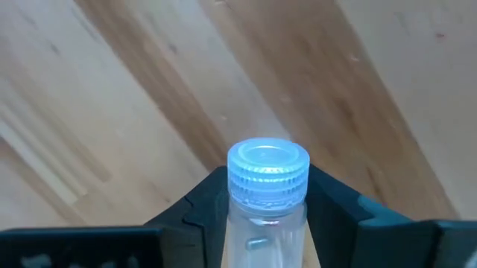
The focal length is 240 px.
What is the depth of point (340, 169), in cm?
10.8
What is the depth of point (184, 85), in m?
0.106
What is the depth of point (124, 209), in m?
0.133
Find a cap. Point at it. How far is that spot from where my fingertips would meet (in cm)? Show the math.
Where the fingertips would meet: at (266, 175), depth ≈ 10.9 cm
Cap: at (267, 175), depth ≈ 8.0 cm
Forward = object depth - fingertip depth = 8.0 - 10.9 = -2.9 cm
Right of the fingertips ≈ -0.2 cm
Down from the fingertips ≈ -0.5 cm
Straight-line distance = √(forward² + right² + down²) = √((-2.9)² + (-0.2)² + (-0.5)²) = 2.9 cm
